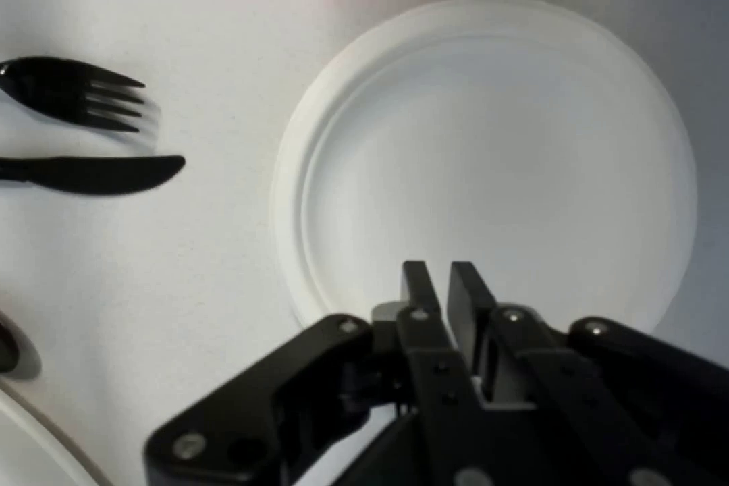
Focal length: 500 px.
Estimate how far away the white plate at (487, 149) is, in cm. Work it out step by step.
Real size ≈ 14.7 cm
Edge pixels: (277, 160), (694, 169)
Size in the image = √((694 − 277)² + (169 − 160)²) = 417 px
Depth = focal length × real size ÷ size in the image = 500 × 14.7 ÷ 417 = 17.6 cm
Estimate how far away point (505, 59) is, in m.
0.175
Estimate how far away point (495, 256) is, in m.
0.190
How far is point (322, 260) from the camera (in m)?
0.194
